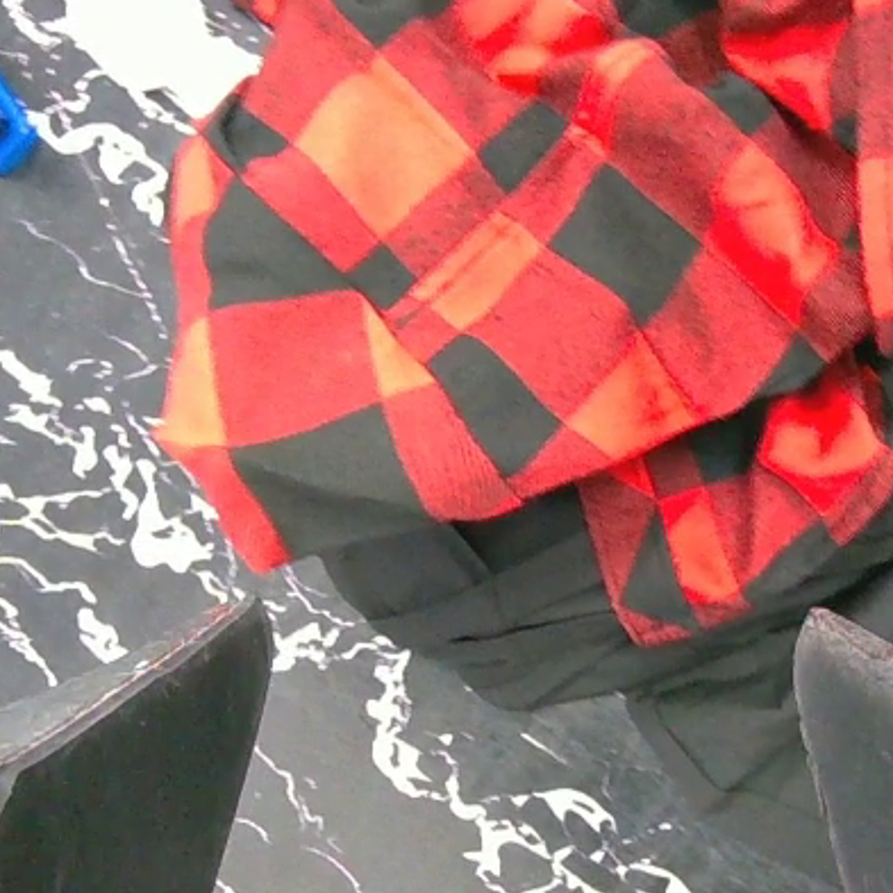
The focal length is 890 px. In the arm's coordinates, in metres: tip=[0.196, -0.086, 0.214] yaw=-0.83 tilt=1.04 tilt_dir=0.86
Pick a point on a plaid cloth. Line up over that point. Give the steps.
Plaid cloth: pixel (516, 223)
Spot straight below the gripper: (629, 651)
Gap right in the picture ≈ -0.021 m
Gap up in the picture ≈ 0.118 m
Picture right, in the arm's axes = (cos(yaw), sin(yaw)) = (cos(-0.83), sin(-0.83)) = (0.675, -0.738)
Picture up, in the arm's axes = (-sin(yaw), cos(yaw)) = (0.738, 0.675)
Move = gap right × picture right + gap up × picture up = -0.021 × (0.675, -0.738) + 0.118 × (0.738, 0.675) = (0.073, 0.095) m
Goal = tip + move = (0.196, -0.086) + (0.073, 0.095) = (0.269, 0.009) m
Distance to move = √(0.073² + 0.095²) = 0.120 m
Lined up before moving (within 0.02 m)? 0.120 ≥ 0.02, so no
